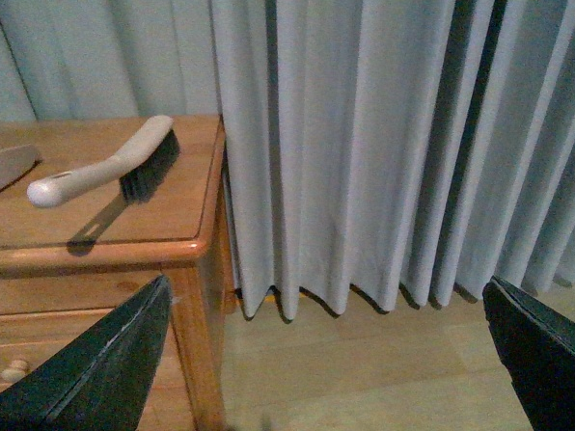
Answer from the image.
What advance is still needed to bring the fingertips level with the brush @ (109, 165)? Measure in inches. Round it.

11 inches

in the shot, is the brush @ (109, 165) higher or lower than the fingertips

higher

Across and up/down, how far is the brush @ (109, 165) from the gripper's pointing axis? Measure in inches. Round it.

left: 8 inches / down: 4 inches

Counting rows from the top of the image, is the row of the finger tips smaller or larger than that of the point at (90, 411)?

smaller

